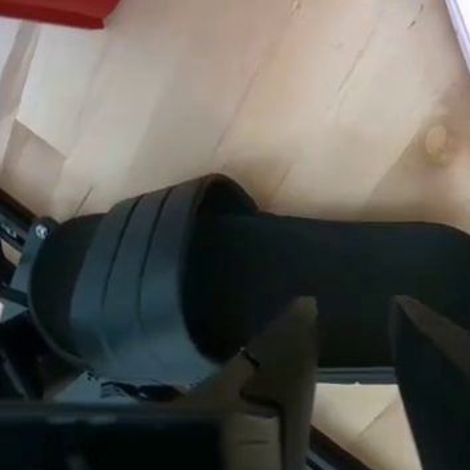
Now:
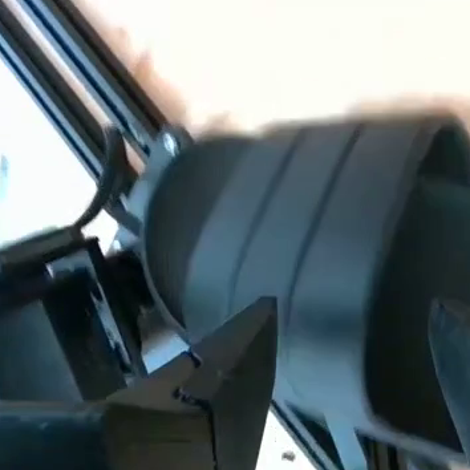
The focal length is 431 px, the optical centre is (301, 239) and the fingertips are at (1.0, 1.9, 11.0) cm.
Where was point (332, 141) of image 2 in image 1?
[153, 201]
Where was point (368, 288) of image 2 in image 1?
[177, 286]
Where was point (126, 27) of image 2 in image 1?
out of view
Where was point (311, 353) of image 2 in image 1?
[163, 336]
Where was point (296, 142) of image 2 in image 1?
[134, 206]
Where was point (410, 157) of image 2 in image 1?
[193, 204]
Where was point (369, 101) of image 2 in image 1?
[185, 168]
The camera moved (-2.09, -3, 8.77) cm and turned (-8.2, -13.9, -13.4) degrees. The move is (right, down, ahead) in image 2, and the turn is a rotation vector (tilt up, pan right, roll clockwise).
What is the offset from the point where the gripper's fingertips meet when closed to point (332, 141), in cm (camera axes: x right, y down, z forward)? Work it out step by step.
Same point in image 1: (153, 201)
Lens distortion: small
With the camera's turn undone = (153, 201) rotated by (8.2, 13.9, 13.4) degrees = (279, 120)
Disparity in x = 279 - 332 = -53 px
Pixels from centre = 279 - 301 = -22 px
Depth = (focal length * move right - pixels from centre * move ahead) / disparity = (431 * (-2.09) - (-22) * 8.77) / (-53) = (-900.79 - (-192.94)) / (-53) = -707.85 / (-53) = 13.4 cm
Right of the camera = (x - centre x) * depth / focal length = (332 - 301) * 13.4 / 431 = 1.0 cm
Down from the camera = (y - centre y) * depth / focal length = (141 - 239) * 13.4 / 431 = -3.0 cm
Offset = (right, down, depth) - fingertips = (1.0, -3.0, 13.4) - (1.0, 1.9, 11.0) = (0.0, -4.9, 2.4) cm
Between the fingers? no
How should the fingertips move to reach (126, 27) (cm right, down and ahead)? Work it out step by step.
Same point in image 1: out of view, so can't triangulate
Estimated depth: about 25.0 cm
Right of the camera = (x - centre x) * depth / focal length = (126 - 301) * 25.0 / 431 = -10.2 cm
Down from the camera = (y - centre y) * depth / focal length = (27 - 239) * 25.0 / 431 = -12.3 cm
Offset = (right, down, depth) - fingertips = (-10.2, -12.3, 25.0) - (1.0, 1.9, 11.0) = (-11.2, -14.2, 14.0) cm
Between the fingers? no
